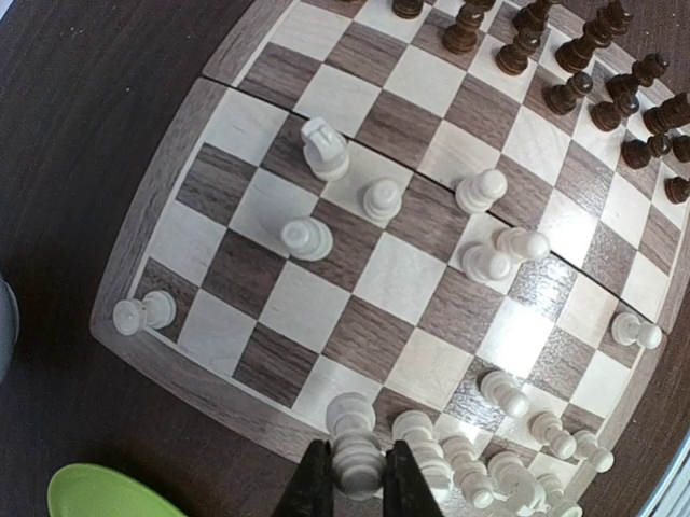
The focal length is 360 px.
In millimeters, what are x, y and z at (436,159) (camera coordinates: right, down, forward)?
(35, -47, 150)

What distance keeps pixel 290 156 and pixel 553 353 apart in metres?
0.151

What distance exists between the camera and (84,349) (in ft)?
0.585

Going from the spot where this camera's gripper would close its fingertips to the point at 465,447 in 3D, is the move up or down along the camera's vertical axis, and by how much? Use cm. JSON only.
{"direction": "down", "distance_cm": 2.7}

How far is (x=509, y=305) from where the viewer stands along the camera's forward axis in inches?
5.96

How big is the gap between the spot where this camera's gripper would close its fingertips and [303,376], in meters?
0.065

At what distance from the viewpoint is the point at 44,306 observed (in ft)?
0.584

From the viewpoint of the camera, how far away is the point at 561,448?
0.127 meters

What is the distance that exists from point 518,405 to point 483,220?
7.9 centimetres

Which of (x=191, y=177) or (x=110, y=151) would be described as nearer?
(x=191, y=177)

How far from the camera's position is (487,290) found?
0.152m

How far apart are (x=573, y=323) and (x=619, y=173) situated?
8.3cm

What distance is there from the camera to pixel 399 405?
15.3cm

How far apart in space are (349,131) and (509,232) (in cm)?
8.1

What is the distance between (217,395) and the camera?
153 mm

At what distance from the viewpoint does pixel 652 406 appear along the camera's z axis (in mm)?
178

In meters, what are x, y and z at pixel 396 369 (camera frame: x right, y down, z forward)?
(0.018, 0.044, 0.153)

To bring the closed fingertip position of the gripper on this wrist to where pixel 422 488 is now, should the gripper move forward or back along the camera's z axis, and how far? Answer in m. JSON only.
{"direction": "back", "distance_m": 0.025}

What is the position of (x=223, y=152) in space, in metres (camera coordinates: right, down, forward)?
(-0.059, -0.052, 0.151)

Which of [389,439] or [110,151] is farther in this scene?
[110,151]

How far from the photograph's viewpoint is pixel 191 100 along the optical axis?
150 millimetres

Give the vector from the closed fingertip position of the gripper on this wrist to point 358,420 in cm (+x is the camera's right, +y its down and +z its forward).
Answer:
(0.0, -0.1, 2.5)

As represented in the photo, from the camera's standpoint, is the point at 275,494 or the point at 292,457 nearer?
the point at 292,457

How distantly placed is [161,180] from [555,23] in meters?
0.225

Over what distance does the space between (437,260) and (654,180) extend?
0.139 meters
